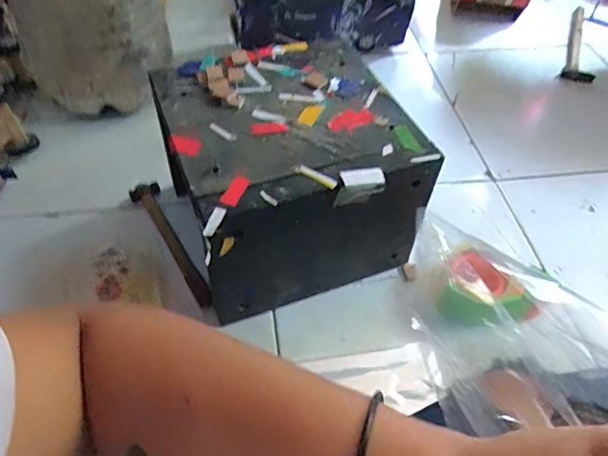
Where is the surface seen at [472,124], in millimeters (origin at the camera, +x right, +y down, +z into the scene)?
(320, -196, 913)

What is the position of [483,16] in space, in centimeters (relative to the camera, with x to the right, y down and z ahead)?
(43.4, -51.3, 116.6)

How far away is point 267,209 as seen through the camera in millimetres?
491

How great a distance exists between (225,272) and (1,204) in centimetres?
41.8

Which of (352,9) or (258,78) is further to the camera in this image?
(352,9)

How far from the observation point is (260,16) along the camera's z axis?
3.017 ft

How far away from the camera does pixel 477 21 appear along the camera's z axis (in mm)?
1162

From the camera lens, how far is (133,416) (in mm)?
231

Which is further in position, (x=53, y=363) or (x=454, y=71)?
(x=454, y=71)

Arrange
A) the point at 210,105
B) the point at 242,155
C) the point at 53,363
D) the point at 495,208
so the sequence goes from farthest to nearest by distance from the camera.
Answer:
the point at 495,208, the point at 210,105, the point at 242,155, the point at 53,363

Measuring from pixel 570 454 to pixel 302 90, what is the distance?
0.521 meters

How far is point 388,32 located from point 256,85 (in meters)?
0.521

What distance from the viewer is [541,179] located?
0.835 meters

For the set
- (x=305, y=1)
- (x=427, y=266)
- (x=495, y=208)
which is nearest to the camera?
(x=427, y=266)

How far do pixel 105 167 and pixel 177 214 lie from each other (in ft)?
0.492

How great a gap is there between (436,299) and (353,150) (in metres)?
0.246

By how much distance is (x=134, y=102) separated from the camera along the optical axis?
878 mm

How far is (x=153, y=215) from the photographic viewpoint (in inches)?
29.27

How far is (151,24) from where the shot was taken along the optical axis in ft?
2.730

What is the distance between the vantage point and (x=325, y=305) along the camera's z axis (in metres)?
0.662

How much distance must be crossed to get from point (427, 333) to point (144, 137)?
0.537 m

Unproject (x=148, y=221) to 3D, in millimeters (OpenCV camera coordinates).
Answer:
(-233, -9, 720)

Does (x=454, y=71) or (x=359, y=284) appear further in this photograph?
(x=454, y=71)
